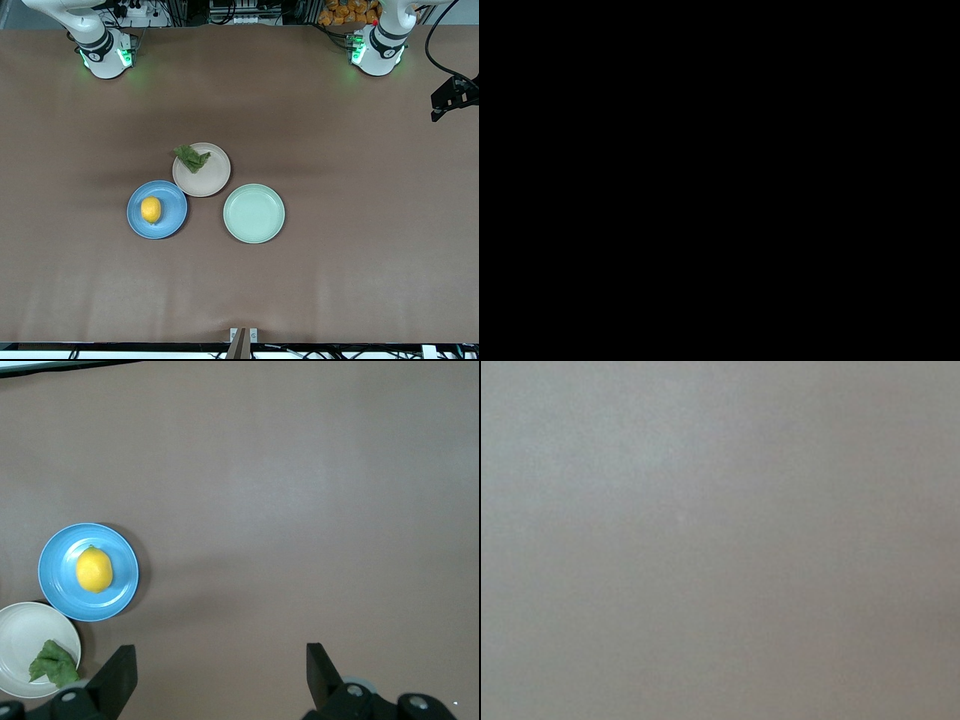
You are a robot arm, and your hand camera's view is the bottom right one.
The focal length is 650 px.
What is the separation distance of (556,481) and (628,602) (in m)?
0.138

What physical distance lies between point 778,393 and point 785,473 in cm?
7.7

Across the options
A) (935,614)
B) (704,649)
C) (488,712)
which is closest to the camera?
(935,614)

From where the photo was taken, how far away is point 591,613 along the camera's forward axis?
0.680m

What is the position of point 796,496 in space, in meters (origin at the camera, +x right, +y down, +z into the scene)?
(0.075, -0.043, 0.630)

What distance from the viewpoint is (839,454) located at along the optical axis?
2.026 ft

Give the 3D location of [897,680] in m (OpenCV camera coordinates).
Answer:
(0.178, 0.143, 0.633)

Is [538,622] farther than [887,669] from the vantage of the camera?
Yes

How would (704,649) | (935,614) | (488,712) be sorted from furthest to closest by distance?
1. (488,712)
2. (704,649)
3. (935,614)

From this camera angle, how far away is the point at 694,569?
25.84 inches

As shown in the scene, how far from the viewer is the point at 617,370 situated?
646 mm

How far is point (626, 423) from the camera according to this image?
65.1 centimetres

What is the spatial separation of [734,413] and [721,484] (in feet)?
0.231

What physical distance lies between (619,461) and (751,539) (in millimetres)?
149

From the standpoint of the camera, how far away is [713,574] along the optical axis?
653 millimetres

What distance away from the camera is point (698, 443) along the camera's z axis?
0.640m

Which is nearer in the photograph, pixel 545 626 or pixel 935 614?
pixel 935 614

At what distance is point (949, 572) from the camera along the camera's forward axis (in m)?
0.612

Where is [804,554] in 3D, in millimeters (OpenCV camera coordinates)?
(84, 14, 635)

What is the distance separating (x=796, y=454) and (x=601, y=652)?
280 mm

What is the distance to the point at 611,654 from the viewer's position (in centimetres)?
68.1

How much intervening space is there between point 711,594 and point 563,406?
232 millimetres
